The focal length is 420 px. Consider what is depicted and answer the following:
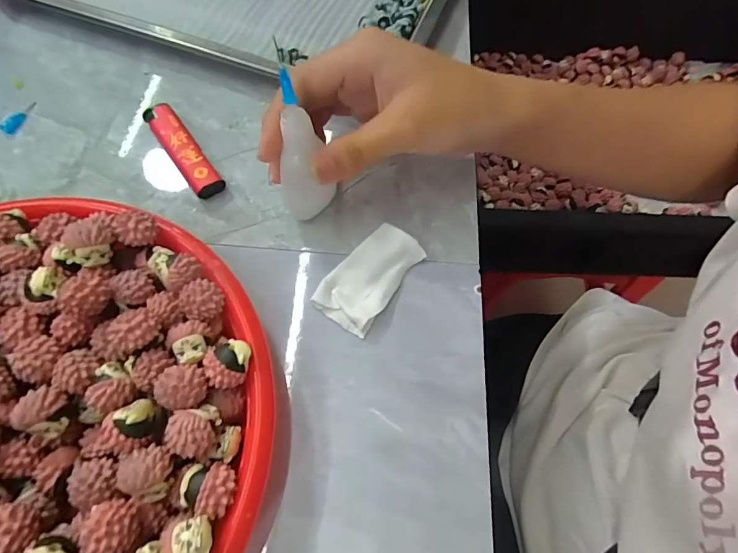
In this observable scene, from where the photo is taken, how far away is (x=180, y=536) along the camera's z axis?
15.2 cm

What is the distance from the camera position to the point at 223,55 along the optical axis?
0.288 meters

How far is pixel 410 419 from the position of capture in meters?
0.208

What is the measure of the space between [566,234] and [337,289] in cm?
28.9

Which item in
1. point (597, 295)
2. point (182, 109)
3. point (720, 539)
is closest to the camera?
point (720, 539)

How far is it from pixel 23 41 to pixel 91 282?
263 mm

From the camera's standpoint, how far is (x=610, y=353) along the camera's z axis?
33.9cm

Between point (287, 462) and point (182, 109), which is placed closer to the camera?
point (287, 462)

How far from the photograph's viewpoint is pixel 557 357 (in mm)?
355

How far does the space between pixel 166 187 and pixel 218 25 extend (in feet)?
0.512

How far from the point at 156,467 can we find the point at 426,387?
0.409 ft

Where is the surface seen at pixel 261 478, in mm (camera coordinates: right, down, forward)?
(-44, 82, 172)

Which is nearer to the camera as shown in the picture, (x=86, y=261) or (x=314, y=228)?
(x=86, y=261)

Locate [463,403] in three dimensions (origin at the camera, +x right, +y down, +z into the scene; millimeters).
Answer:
(47, 64, 211)

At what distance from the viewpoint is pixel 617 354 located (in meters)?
0.338

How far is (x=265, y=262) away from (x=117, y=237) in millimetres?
74

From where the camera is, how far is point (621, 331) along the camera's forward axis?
0.351m

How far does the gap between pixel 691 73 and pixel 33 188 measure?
2.863 ft

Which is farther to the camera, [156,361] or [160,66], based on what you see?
[160,66]

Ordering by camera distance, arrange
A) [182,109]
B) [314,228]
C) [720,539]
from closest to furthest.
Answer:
[720,539] → [314,228] → [182,109]

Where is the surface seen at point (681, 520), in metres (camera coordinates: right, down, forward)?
(0.141, 0.110, 0.191)

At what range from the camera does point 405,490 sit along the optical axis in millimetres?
196

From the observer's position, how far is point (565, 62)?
67.0cm
